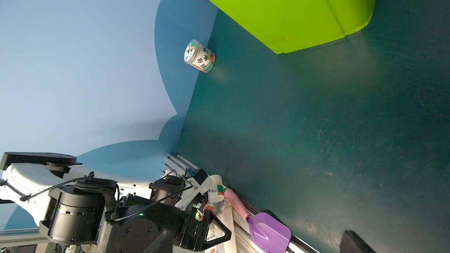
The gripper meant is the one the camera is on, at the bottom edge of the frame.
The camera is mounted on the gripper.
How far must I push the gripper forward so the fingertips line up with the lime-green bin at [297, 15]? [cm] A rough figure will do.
34
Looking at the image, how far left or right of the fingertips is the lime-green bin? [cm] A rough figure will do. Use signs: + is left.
-9
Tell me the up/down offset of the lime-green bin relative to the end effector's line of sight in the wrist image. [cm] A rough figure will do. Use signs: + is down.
-11
